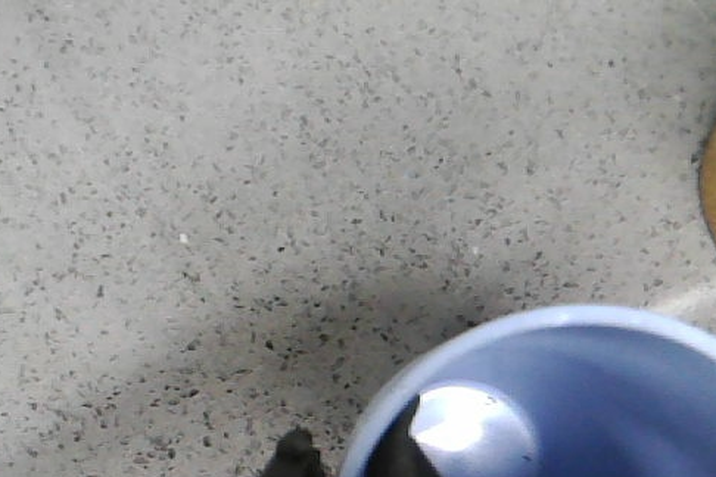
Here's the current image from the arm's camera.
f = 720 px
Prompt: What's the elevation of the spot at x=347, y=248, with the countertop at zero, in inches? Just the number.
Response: 0.0

